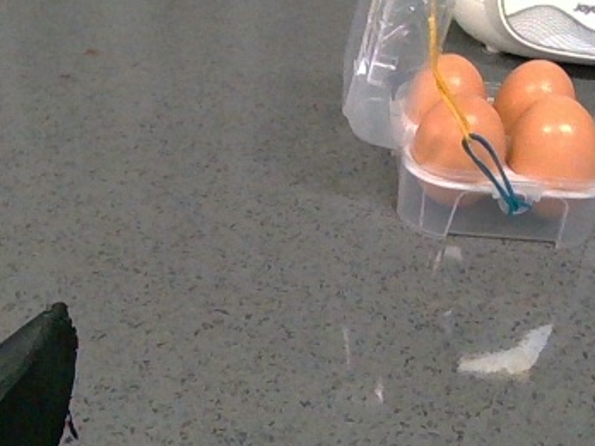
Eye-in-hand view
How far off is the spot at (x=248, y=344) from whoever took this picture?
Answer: 0.265 m
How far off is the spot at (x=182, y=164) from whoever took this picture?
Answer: 0.372 m
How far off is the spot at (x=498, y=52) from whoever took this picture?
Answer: 0.526 m
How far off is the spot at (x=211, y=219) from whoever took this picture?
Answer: 0.330 m
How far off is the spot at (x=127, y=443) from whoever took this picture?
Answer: 0.226 m
